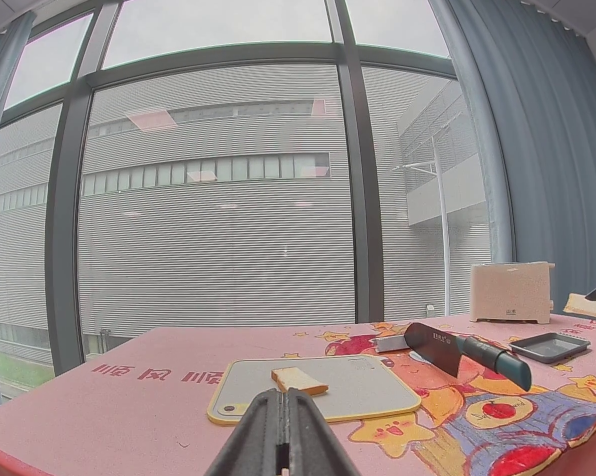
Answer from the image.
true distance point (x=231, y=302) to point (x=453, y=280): 41 inches
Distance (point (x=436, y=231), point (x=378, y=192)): 14 inches
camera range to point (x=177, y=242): 45 inches
